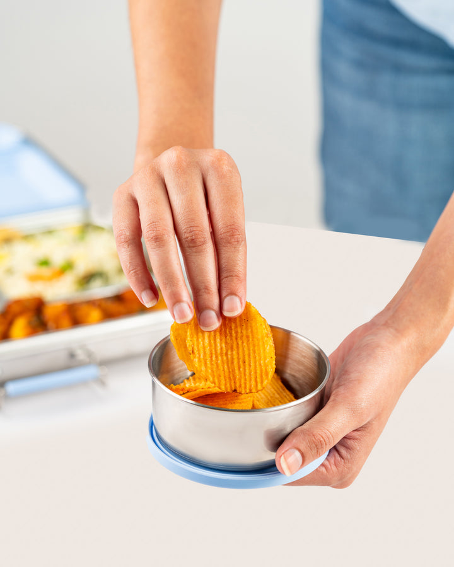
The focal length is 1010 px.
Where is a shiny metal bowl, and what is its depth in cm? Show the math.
Location: (236, 425)
Opposite edges: (156, 429), (326, 382)
Span in pixels = √((326 - 156)² + (429 - 382)²) = 176 px
True span ≈ 9.7 cm
Distance from the camera = focal length × true span / span in pixels = 1010 × 9.7 / 176 = 55.7 cm
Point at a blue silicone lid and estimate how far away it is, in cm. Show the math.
Location: (221, 475)
Opposite edges: (153, 456), (312, 471)
Span in pixels = √((312 - 153)² + (471 - 456)²) = 160 px
True span ≈ 8.9 cm
Distance from the camera = focal length × true span / span in pixels = 1010 × 8.9 / 160 = 56.2 cm
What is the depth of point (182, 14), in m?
0.774
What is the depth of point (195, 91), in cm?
75.8
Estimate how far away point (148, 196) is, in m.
0.591
